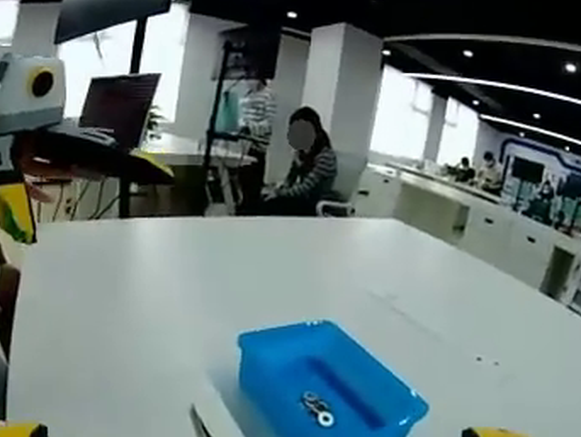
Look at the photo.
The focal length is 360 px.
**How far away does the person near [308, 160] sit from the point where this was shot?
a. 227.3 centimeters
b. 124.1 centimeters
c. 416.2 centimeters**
a

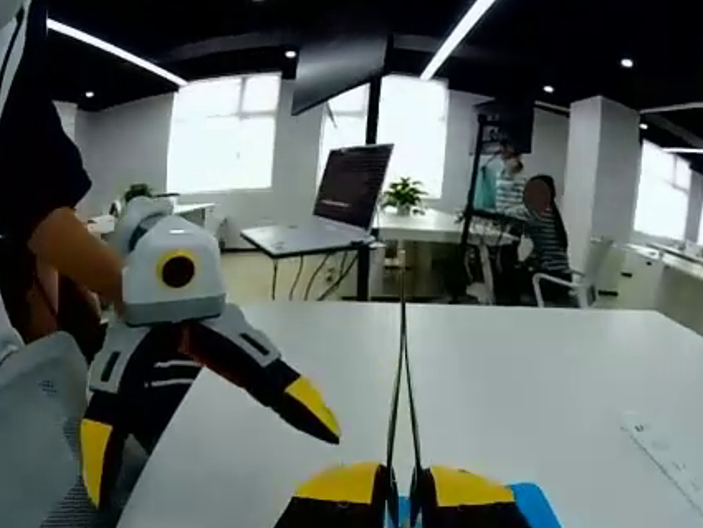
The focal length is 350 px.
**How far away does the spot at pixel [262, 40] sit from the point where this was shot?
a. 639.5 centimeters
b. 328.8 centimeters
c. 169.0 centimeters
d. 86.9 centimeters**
b

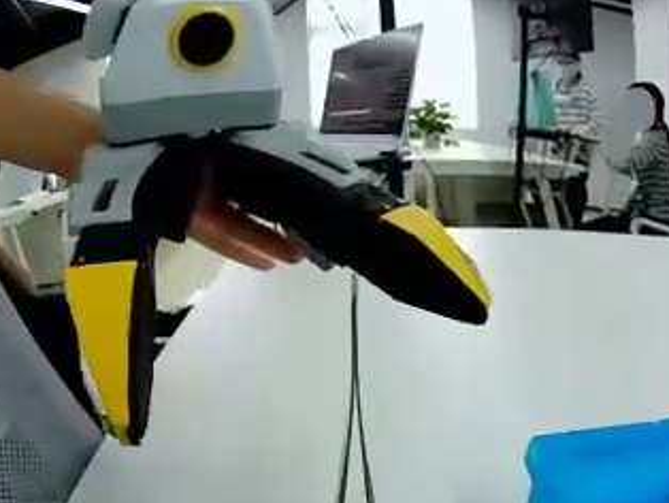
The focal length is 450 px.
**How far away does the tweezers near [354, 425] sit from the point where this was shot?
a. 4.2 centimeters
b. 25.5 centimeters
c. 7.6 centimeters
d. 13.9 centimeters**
b

